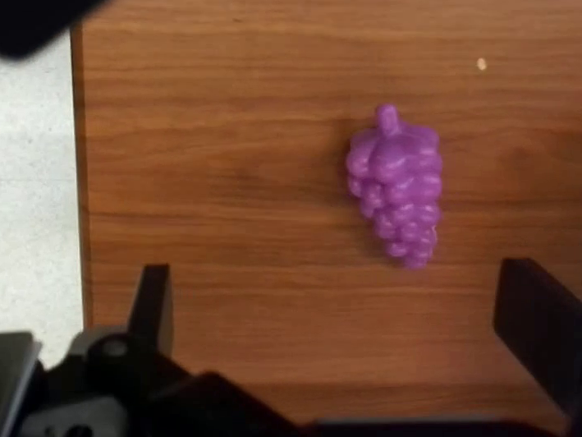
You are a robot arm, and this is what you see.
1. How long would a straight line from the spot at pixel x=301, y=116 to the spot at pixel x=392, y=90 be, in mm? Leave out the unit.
44
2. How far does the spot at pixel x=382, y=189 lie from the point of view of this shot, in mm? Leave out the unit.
266
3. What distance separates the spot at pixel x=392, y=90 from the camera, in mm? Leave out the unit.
286
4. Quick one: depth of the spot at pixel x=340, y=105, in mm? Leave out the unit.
284
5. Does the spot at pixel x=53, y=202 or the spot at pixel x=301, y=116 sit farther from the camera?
spot at pixel x=53, y=202
